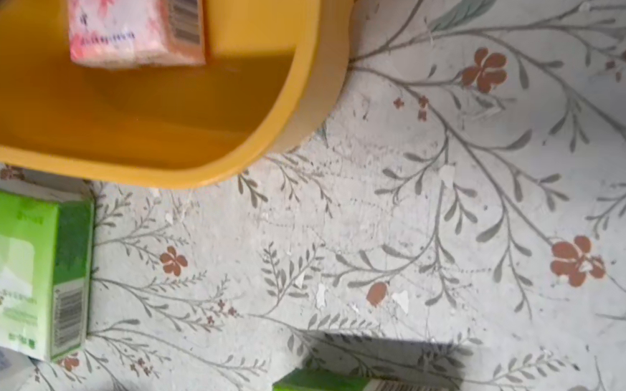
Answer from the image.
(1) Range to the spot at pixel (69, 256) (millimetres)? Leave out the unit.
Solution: 247
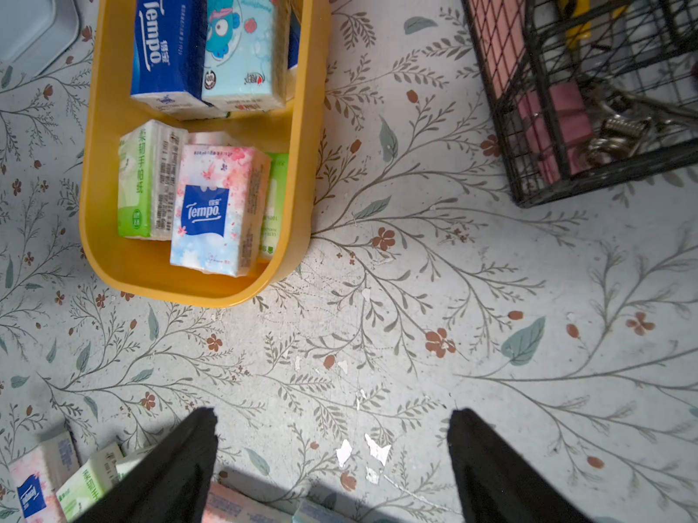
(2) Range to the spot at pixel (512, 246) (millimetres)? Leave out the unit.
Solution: 197
